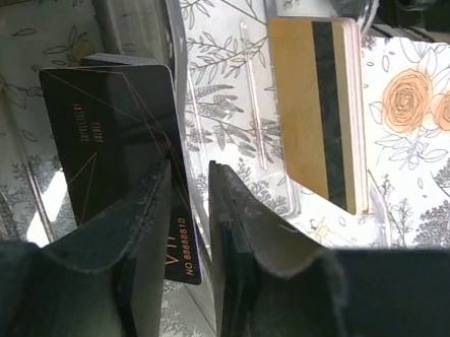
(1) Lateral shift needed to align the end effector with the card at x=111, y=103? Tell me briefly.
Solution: It comes to 0.9 inches to the left.
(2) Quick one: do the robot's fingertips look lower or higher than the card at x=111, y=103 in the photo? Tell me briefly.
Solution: The robot's fingertips are lower in the photo.
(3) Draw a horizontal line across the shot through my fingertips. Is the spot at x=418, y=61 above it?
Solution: Yes.
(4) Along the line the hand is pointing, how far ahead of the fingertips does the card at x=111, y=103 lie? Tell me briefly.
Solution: Around 0.2 inches forward.
